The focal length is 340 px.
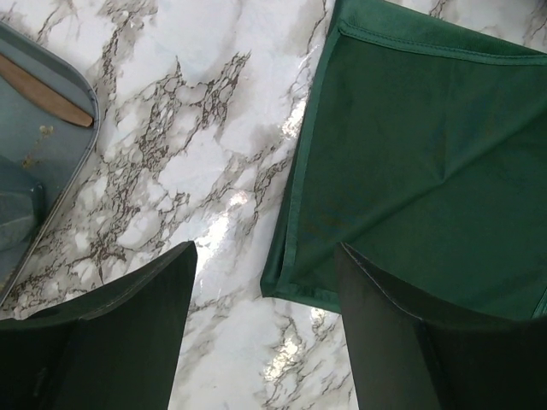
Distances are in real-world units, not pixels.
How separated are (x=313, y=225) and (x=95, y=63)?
0.22 m

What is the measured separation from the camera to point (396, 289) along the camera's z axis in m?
0.09

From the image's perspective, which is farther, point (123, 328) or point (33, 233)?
point (33, 233)

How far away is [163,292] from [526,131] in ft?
0.99

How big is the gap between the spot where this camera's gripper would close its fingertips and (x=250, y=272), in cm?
13.0

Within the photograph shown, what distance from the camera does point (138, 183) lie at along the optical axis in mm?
269

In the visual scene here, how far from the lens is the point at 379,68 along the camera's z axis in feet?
0.87

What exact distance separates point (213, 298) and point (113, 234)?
0.317 ft

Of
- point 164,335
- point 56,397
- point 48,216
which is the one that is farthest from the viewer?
point 48,216

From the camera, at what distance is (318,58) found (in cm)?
26.8

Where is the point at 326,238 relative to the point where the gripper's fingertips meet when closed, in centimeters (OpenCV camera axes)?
(4.7, 0.5, 11.9)

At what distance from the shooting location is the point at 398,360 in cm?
7.0

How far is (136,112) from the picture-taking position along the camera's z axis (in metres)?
0.27

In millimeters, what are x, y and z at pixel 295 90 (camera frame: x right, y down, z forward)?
(16, -96, 269)

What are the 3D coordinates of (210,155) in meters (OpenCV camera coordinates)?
(-0.052, -0.043, 0.270)

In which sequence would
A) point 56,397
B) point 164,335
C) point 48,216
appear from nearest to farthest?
point 56,397, point 164,335, point 48,216

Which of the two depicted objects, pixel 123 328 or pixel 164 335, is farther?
pixel 164 335

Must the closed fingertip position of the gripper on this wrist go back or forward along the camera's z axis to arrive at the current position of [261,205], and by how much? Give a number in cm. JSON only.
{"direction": "forward", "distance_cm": 12.3}

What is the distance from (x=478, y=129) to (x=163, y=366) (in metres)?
0.28

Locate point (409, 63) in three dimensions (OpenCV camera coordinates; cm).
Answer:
(10.7, -11.7, 26.6)

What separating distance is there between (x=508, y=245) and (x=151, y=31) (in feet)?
1.11

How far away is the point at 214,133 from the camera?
0.883ft

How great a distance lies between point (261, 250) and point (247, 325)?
6.4cm

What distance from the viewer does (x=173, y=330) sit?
11.9 cm

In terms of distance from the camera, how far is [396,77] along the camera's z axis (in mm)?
266

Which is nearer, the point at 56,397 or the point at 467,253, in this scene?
the point at 56,397

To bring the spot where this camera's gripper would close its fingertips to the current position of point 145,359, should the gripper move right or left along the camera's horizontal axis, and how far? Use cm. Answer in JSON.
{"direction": "left", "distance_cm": 3.1}
